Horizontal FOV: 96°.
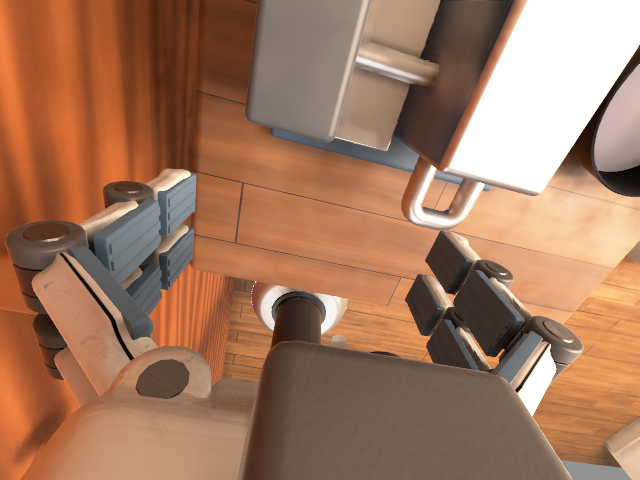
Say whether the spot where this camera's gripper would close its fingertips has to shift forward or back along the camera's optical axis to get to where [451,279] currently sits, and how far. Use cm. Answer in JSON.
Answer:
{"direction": "back", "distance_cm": 2.0}

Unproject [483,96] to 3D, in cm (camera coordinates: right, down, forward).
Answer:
(8.3, -7.3, 14.5)

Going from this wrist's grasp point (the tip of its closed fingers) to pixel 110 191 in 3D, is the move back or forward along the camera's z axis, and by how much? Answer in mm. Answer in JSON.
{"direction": "back", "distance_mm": 54}

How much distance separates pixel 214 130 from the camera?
0.293 m

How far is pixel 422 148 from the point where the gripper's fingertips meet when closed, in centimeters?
10.5

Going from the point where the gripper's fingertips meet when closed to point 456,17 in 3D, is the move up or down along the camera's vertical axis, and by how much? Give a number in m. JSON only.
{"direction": "up", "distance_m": 0.145}

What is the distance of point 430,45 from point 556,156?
0.414 ft

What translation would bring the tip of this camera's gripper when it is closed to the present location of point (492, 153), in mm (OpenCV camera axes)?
(99, -50, 10)

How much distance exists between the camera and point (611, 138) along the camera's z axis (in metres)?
0.296

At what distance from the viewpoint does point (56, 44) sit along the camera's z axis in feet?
0.667

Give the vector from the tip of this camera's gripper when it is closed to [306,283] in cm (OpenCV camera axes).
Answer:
(-1.5, 5.7, 24.1)

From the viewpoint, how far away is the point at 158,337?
20.96 inches

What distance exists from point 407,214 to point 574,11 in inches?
5.31

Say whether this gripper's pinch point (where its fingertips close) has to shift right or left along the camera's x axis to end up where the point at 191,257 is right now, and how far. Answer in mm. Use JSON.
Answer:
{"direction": "left", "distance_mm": 63}

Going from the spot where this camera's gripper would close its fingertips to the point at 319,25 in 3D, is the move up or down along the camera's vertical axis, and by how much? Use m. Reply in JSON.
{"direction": "up", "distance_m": 0.099}

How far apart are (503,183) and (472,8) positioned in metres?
0.102

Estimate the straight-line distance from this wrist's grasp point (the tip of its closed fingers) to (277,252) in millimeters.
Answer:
223

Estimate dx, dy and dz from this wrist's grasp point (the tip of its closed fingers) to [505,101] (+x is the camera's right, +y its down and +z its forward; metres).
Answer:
(0.098, -0.073, -0.003)

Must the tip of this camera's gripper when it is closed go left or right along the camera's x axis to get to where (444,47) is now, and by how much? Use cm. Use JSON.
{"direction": "right", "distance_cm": 8.7}

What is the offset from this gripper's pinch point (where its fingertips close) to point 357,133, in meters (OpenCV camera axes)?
(0.034, -0.090, 0.087)
